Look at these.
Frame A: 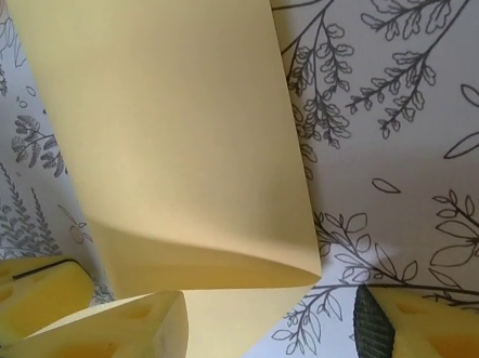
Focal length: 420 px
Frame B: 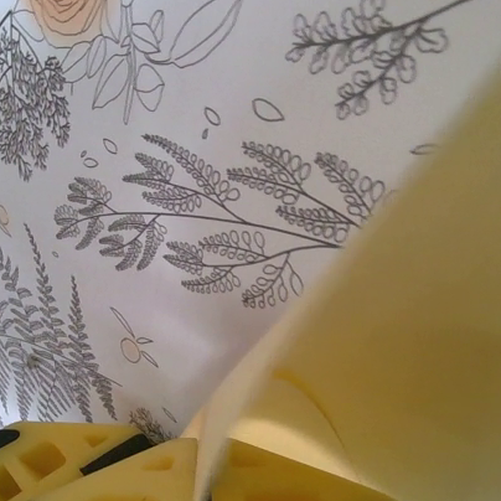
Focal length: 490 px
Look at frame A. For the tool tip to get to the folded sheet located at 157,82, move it 3 cm to the left, 4 cm up and 3 cm forward.
